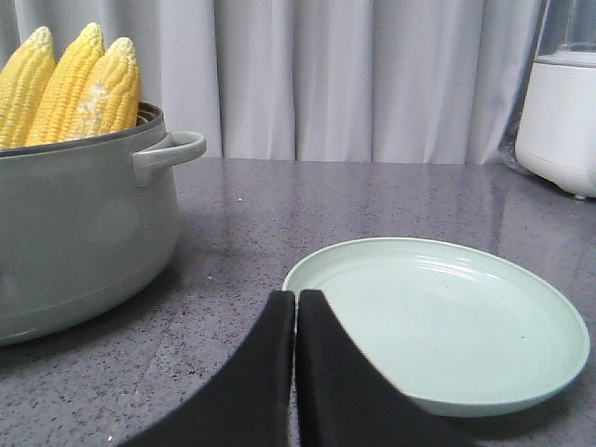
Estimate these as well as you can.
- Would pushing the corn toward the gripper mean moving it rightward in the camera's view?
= yes
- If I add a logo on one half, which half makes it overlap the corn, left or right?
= left
